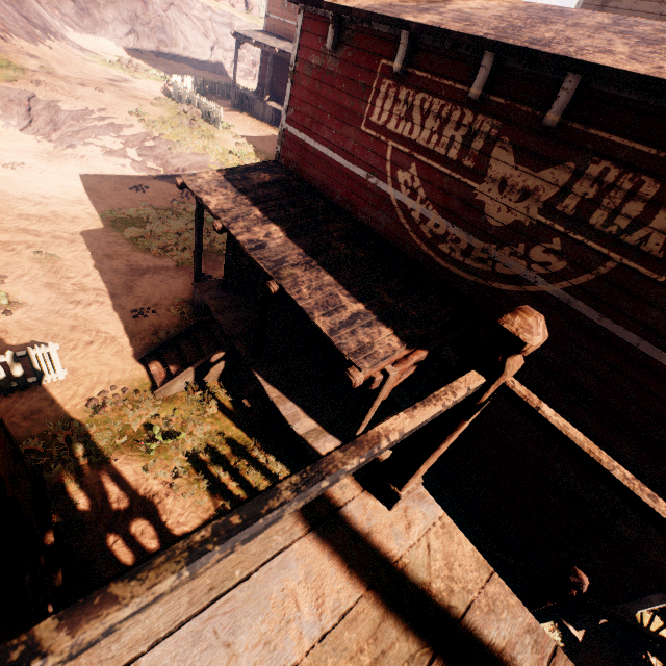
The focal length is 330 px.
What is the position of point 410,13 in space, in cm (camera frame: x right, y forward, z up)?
(115, 496, 476)

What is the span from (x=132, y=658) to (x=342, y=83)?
757cm

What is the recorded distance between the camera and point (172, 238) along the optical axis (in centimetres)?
1195

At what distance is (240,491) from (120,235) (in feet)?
31.8

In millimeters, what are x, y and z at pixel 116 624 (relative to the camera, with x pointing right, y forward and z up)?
(-304, 467, -409)

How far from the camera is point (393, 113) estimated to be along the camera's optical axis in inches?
215

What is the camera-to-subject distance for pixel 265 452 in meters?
6.93

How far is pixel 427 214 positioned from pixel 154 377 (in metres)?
6.48

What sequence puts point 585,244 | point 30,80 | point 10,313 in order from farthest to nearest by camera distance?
point 30,80, point 10,313, point 585,244

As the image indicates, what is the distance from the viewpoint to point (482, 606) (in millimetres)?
1469

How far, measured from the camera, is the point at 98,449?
596 centimetres

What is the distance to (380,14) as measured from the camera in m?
4.96

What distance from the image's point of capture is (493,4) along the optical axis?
5277mm

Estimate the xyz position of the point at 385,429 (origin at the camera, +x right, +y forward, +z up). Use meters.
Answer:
(0.13, 0.84, -0.24)

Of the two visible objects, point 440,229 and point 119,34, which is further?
point 119,34

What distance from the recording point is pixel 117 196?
1318 cm

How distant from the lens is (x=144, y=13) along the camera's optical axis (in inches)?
1141

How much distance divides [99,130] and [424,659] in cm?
2041

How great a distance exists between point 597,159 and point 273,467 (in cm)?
682

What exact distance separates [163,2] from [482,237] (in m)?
42.0

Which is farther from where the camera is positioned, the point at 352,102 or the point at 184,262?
the point at 184,262

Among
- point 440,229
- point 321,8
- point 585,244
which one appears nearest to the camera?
point 585,244

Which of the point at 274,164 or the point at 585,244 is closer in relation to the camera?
the point at 585,244
